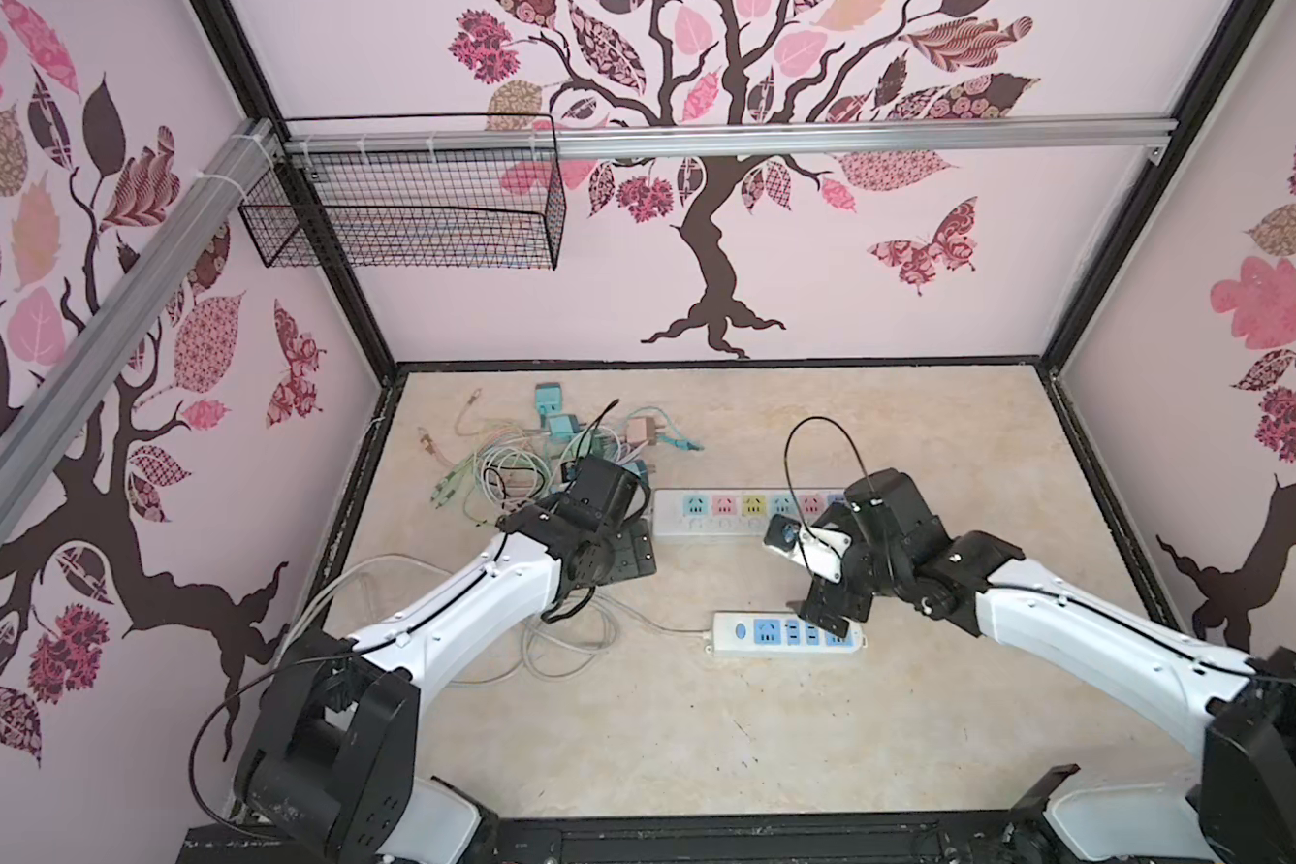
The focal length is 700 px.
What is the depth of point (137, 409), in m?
0.718
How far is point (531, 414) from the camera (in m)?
1.169
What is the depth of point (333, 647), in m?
0.453
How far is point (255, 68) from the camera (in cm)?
85.6
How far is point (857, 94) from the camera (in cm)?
93.1
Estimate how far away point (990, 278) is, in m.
1.182
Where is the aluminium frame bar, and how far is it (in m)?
(98, 356), 0.634 m
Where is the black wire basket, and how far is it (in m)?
(474, 191), 0.968 m
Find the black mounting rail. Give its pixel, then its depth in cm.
(886, 863), 76.6 cm
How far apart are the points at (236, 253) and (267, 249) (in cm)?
3.7
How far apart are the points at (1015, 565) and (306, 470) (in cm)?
92.6
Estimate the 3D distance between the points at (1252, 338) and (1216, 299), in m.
0.083
